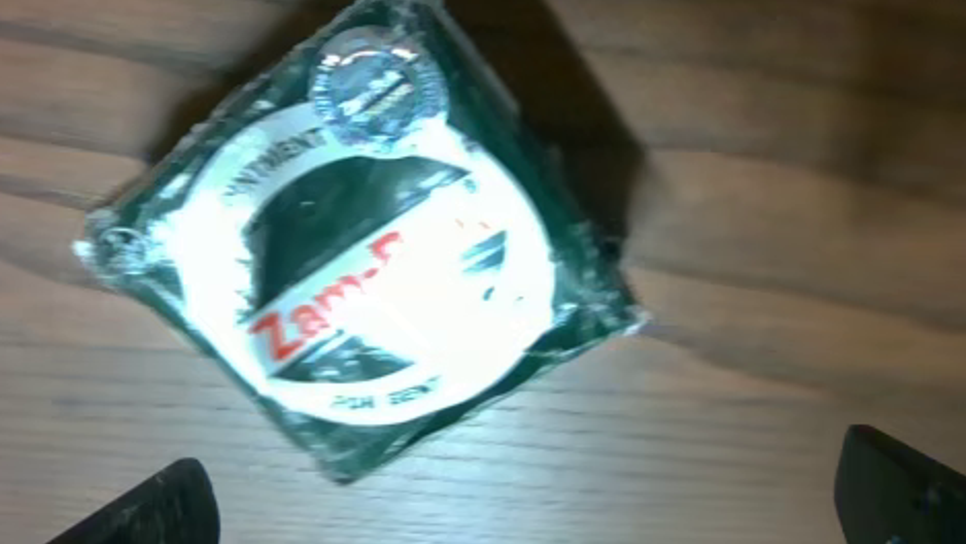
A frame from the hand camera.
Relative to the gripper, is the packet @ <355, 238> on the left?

yes

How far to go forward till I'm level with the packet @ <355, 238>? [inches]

Something like 0.7 in.

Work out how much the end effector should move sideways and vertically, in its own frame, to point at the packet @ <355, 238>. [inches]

Move the gripper 0.9 in left and 1.3 in up.

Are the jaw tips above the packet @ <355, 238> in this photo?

No.

